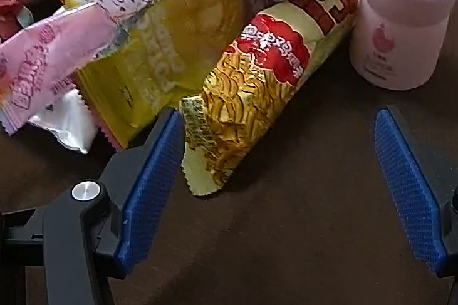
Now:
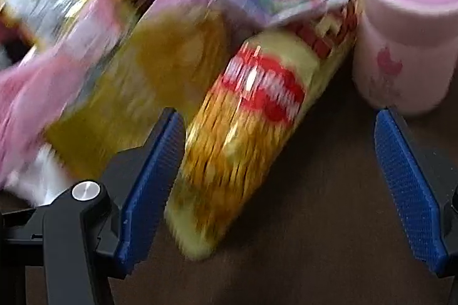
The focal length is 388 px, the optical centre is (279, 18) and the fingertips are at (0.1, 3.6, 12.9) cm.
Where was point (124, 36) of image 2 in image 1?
out of view
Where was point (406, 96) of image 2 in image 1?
[397, 71]
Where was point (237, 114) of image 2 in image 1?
[250, 69]
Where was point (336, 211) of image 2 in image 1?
[330, 166]
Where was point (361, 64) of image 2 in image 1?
[358, 42]
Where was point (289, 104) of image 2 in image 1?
[295, 67]
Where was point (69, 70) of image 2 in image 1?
[101, 23]
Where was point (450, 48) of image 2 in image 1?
[437, 29]
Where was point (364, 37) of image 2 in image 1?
[363, 16]
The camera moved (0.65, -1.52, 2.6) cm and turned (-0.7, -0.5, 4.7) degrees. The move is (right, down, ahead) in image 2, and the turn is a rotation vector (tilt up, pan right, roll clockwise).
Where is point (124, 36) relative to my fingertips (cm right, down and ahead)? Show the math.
Match in image 1: out of view, so can't triangulate
Estimated depth ≈ 15.7 cm
Right of the camera ≈ -6.7 cm
Down from the camera ≈ 0.7 cm
From the fingertips = (right, down, depth) − fingertips = (-6.7, 0.7, 15.7) − (0.1, 3.6, 12.9) = (-6.8, -2.9, 2.8) cm
Between the fingers? no
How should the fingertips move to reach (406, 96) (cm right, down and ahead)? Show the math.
Match in image 1: (397, 71)
Lens distortion: small
Without the rotation = (397, 71) rotated by (0.7, 0.5, -4.7) degrees = (404, 56)
Parallax in y = 56 − 96 = -40 px
Pixels from centre = 56 − 18 = 38 px
Depth = (focal length × move down − pixels from centre × move ahead) ÷ parallax = (388 × (-1.52) − 38 × 2.6) ÷ (-40) = (-589.76 − 98.8) ÷ (-40) = -688.56 ÷ (-40) = 17.2 cm
Right of the camera ≈ 6.0 cm
Down from the camera ≈ 3.6 cm
From the fingertips = (right, down, depth) − fingertips = (6.0, 3.6, 17.2) − (0.1, 3.6, 12.9) = (5.9, 0.0, 4.3) cm
Between the fingers? no
